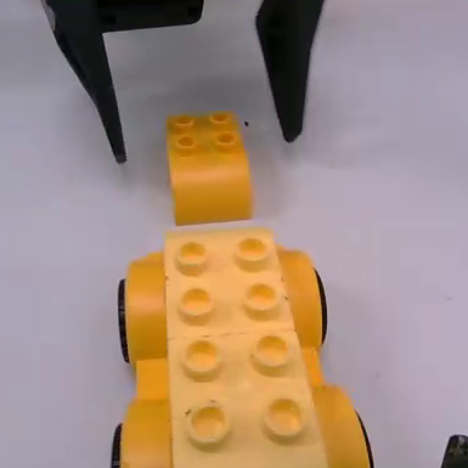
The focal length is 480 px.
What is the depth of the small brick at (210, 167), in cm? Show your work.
Real size: about 3.1 cm
Edges: (169, 171), (248, 164)
Size in the image = sqrt((248 - 169)^2 + (171 - 164)^2) = 79 px
Distance = focal length * real size / size in the image = 480 * 3.1 / 79 = 18.8 cm
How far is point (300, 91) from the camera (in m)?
0.198
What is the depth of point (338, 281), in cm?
17.7
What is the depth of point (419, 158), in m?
0.223
